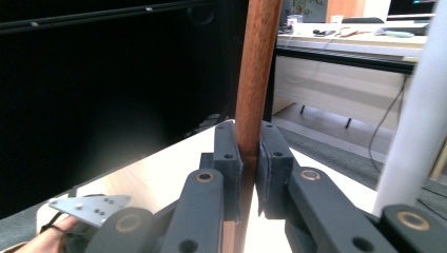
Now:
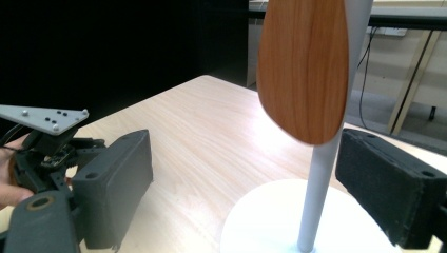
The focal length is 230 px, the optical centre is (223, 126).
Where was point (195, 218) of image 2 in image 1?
out of view
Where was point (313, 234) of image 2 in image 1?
out of view
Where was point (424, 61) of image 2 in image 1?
out of view
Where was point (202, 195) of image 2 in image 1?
out of view
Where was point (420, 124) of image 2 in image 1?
out of view
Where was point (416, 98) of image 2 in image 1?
out of view
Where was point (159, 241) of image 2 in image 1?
out of view
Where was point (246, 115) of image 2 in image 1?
hidden
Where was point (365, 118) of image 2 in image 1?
hidden
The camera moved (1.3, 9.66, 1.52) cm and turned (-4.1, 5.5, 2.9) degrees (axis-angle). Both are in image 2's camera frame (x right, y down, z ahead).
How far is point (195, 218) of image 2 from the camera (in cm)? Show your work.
Match in image 1: out of view, so can't triangulate
Depth ≈ 33.5 cm
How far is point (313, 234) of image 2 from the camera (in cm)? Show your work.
Match in image 1: out of view, so can't triangulate
Depth ≈ 25.2 cm
